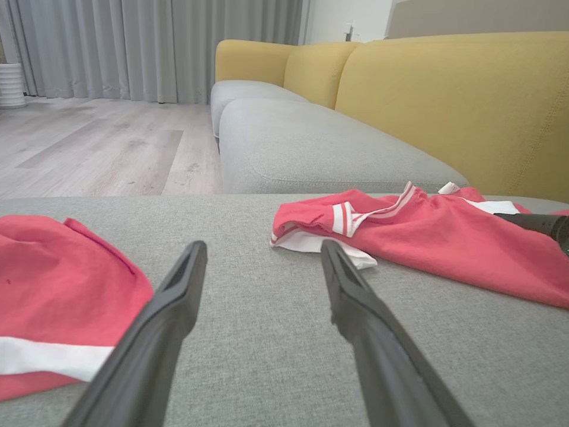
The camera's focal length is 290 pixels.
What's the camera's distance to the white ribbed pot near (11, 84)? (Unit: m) 2.217 m or so.
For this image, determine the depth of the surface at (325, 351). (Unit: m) The depth is 0.182 m.
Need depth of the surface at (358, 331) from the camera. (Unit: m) 0.077 m, roughly.
